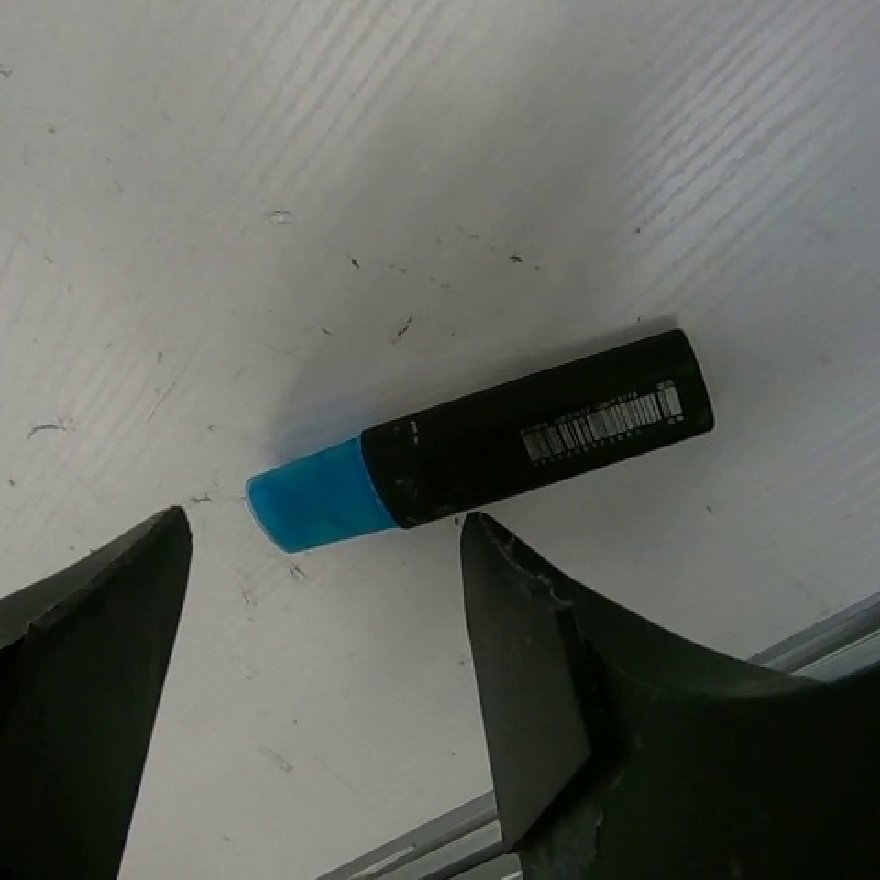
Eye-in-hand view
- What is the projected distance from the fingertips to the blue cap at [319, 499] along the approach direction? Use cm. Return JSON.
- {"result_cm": 2.0}
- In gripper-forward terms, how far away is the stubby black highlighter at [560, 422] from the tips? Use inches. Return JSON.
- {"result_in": 0.8}
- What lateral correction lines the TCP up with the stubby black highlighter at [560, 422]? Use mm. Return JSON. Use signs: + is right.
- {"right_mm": 50}
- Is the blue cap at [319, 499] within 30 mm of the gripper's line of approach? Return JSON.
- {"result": true}
